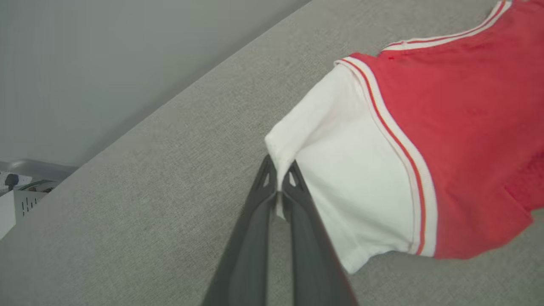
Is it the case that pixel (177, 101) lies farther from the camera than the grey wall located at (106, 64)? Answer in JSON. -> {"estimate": false}
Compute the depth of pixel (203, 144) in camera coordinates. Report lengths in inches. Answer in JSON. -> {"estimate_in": 8}
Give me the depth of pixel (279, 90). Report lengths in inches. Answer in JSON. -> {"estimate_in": 9}
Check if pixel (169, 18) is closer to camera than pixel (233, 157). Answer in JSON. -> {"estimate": false}
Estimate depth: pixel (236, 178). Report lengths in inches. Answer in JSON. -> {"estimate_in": 8}
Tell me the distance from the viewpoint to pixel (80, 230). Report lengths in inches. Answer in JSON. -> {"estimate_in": 8}
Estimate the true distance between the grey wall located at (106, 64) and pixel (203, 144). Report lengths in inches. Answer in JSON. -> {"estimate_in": 11}
